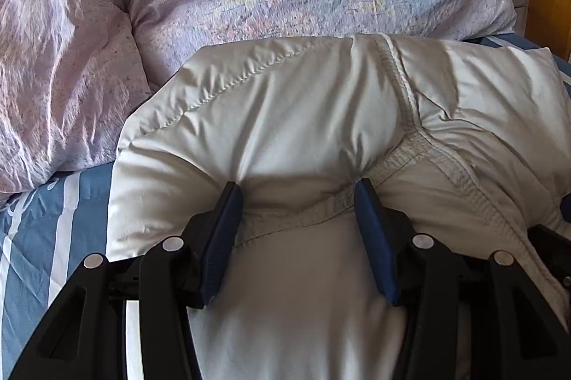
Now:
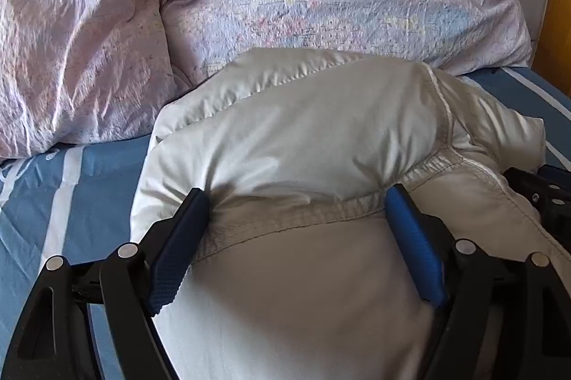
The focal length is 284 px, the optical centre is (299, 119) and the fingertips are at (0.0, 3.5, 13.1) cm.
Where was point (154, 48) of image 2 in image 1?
[130, 69]
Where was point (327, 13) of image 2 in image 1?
[289, 9]
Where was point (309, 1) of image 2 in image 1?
[269, 0]
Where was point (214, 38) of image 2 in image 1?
[184, 51]
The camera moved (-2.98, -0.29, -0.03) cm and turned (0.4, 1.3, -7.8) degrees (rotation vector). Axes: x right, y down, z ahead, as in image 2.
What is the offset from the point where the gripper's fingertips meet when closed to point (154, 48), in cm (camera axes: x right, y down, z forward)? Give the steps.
In image 1: (130, 69)
Lens distortion: too large to triangulate
Estimated depth ≈ 26.9 cm
Right of the camera ≈ -15.5 cm
Down from the camera ≈ -7.6 cm
Offset = (right, down, depth) - fingertips = (-15.5, -7.6, 26.9) - (0.0, 3.5, 13.1) = (-15.5, -11.1, 13.8) cm
If I closed now, would that point be between the fingertips? no
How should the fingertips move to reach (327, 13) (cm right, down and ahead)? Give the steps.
In image 1: (289, 9)
Lens distortion: small
Without the rotation = (289, 9) rotated by (-0.4, -1.3, 7.8) degrees = (297, 10)
Parallax in x = 297 - 327 = -30 px
Pixels from centre = 297 - 299 = -2 px
Depth = (focal length * move right - pixels from centre * move ahead) / parallax = (284 * (-2.98) - (-2) * (-0.03)) / (-30) = (-846.32 - 0.06) / (-30) = -846.38 / (-30) = 28.2 cm
Right of the camera ≈ 2.9 cm
Down from the camera ≈ -11.1 cm
Offset = (right, down, depth) - fingertips = (2.9, -11.1, 28.2) - (0.0, 3.5, 13.1) = (2.9, -14.6, 15.1) cm
If I closed now, would that point be between the fingertips? no
